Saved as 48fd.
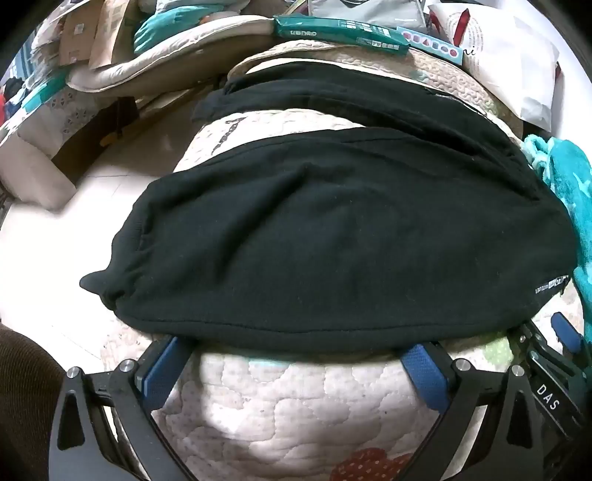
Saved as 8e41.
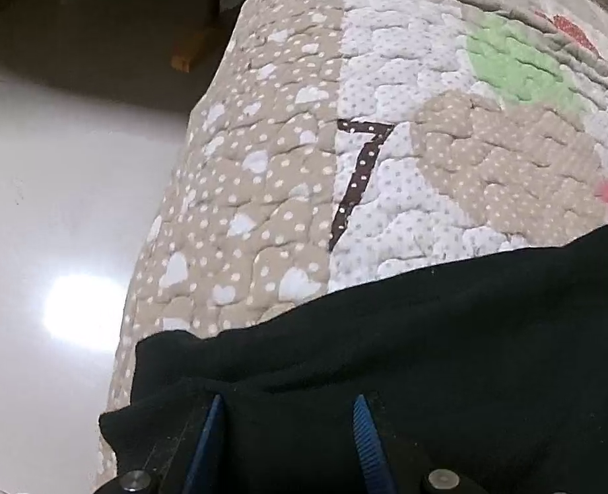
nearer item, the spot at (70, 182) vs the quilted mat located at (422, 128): quilted mat located at (422, 128)
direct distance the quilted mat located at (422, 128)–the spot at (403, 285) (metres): 0.078
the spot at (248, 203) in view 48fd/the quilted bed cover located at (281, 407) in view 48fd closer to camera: quilted bed cover located at (281, 407) in view 48fd
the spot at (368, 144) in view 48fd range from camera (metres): 0.172
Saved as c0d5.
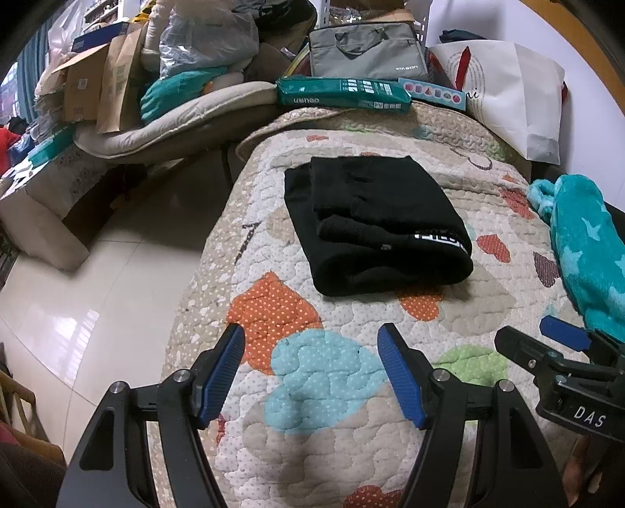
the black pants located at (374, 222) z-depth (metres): 0.203
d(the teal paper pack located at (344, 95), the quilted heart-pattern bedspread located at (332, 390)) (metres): 0.579
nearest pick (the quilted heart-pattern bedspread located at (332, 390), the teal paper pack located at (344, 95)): quilted heart-pattern bedspread
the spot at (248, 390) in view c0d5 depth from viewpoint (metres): 0.160
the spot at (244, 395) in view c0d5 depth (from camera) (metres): 0.157
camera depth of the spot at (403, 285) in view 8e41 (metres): 0.140
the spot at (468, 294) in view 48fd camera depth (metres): 0.105
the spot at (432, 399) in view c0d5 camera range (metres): 0.064
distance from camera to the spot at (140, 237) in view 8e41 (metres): 0.488
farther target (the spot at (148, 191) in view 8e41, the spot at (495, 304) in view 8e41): spot at (148, 191) in view 8e41
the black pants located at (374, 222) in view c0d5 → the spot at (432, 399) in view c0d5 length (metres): 0.161
